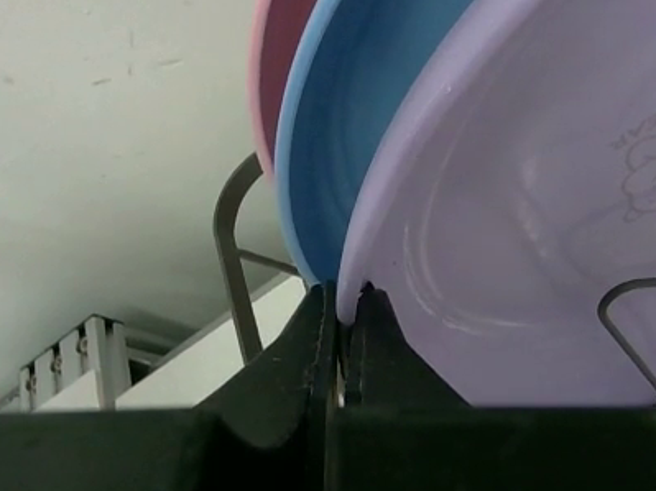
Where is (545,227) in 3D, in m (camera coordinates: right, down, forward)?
(0.058, -0.005, 0.168)

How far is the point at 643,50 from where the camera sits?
0.441 ft

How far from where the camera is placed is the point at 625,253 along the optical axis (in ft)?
0.606

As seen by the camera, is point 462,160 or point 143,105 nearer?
point 462,160

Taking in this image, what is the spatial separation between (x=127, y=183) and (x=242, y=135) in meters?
0.082

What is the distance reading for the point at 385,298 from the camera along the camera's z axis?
137 millimetres

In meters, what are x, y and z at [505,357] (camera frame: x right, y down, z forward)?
(0.052, 0.033, 0.185)

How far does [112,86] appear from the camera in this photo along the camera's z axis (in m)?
0.369

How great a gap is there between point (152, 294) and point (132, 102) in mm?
188

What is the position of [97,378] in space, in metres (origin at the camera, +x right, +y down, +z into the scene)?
(-0.162, 0.094, 0.473)

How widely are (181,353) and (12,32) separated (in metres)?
0.219

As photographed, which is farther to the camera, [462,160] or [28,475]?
[462,160]

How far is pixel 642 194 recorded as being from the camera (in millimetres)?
170

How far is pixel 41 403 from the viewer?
505mm

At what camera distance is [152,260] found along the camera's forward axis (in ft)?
1.616

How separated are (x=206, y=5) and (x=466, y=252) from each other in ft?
0.801

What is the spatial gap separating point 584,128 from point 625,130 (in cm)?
1.3

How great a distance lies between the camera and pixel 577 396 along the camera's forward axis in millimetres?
201

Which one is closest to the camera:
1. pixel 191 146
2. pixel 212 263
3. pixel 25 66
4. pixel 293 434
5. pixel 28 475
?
pixel 28 475

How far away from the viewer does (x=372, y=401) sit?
0.084 metres

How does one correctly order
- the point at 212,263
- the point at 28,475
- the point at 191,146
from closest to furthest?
the point at 28,475 < the point at 191,146 < the point at 212,263

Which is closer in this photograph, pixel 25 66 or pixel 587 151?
pixel 587 151
